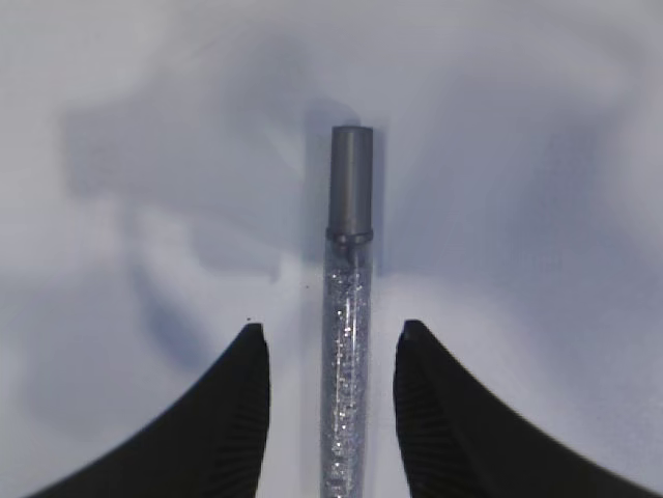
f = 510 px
* **the spot at pixel x=459, y=120 observed depth:** 14.8 centimeters
* **the grey cap near x=351, y=185 depth (from camera):** 14.2 centimeters
* **sensor-to-spot at pixel x=521, y=181 distance:** 15.1 centimeters
* **depth reading for the spot at pixel x=573, y=238:** 15.3 centimeters
* **the spot at pixel x=259, y=275 depth:** 16.2 centimeters
* **the spot at pixel x=498, y=382 depth value:** 16.5 centimeters
